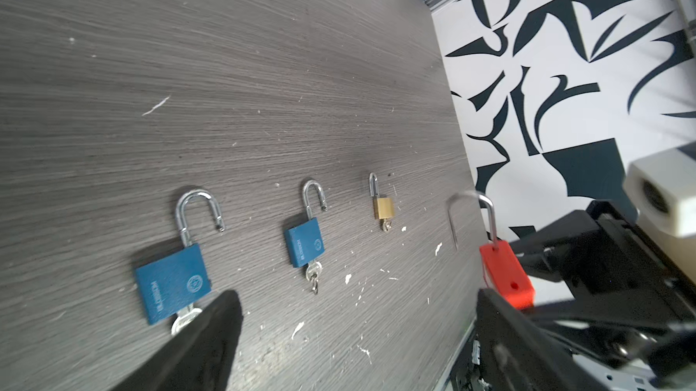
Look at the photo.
> How far does the blue padlock near column 172, row 285 sit from the gripper fingertips? (in cm) Digits only.
14.4
> Distance from the jaw tips to the small brass padlock near column 384, row 207 along the approach axis? (in cm) Digits only.
23.8
> Must the end effector translate rightward to align with the small brass padlock near column 384, row 207? Return a boolean.
True
